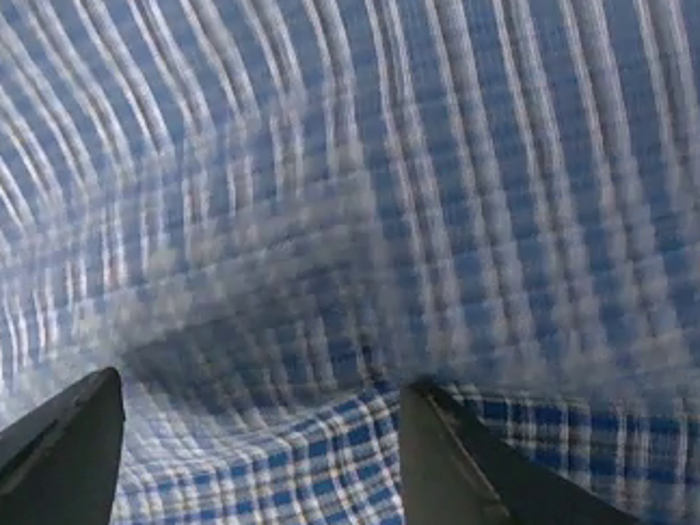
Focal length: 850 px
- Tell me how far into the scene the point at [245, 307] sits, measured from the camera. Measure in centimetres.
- Estimated at 15.2 cm.
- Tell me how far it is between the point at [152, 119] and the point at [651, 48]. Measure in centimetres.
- About 7.8 cm apart.
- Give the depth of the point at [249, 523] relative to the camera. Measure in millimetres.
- The depth is 173 mm.
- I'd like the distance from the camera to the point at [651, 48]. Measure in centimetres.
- I'd say 11.9 cm.
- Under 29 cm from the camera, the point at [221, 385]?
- Yes.
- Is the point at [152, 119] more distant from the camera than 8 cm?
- Yes.
